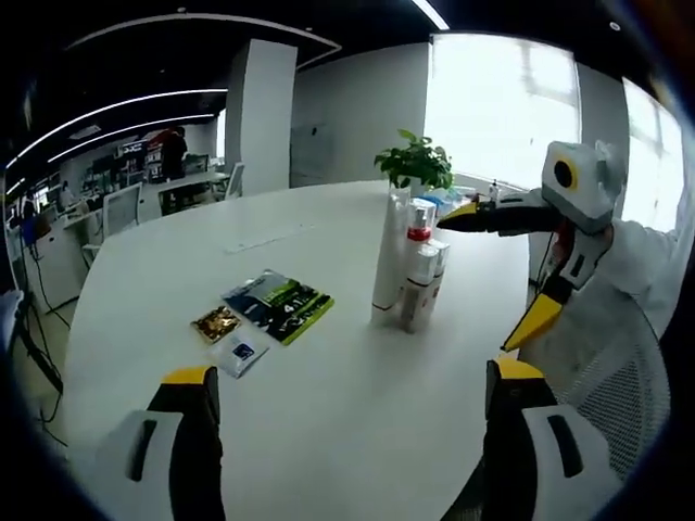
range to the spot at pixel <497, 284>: 17.0 inches
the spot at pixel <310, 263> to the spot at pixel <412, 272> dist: 10.0 inches
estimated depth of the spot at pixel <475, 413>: 7.4 inches
